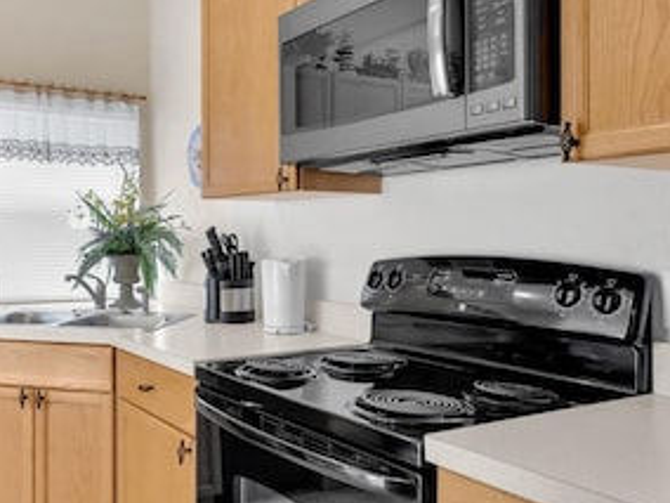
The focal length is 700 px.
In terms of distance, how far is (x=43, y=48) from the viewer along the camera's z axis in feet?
10.6

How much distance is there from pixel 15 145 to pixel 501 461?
2.76 meters

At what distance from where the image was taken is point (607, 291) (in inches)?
65.0

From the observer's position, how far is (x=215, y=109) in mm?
2386

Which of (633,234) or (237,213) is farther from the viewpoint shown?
(237,213)

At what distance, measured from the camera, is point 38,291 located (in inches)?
126

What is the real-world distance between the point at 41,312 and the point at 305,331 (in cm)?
131

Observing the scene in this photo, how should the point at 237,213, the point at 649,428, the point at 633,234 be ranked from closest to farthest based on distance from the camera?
the point at 649,428
the point at 633,234
the point at 237,213

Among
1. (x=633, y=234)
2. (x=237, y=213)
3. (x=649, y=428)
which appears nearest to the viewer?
(x=649, y=428)

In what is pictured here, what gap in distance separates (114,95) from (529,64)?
2520 mm

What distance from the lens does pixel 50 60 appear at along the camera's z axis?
3.25m

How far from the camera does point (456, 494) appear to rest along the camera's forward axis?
3.84 ft

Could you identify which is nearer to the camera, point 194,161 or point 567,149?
point 567,149

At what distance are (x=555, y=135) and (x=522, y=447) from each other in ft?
2.20

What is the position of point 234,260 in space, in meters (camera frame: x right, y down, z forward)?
(-0.39, 0.03, 2.62)

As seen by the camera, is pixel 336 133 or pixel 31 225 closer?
pixel 336 133

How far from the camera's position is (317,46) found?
6.22 ft

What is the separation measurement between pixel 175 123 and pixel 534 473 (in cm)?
267

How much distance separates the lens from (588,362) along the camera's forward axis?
1.68 m

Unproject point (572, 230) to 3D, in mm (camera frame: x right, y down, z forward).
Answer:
(535, -52, 1781)

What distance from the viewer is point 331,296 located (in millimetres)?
2466

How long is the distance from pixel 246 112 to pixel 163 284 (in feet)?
4.29

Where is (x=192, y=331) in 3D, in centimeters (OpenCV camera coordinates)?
(-50, 27, 237)
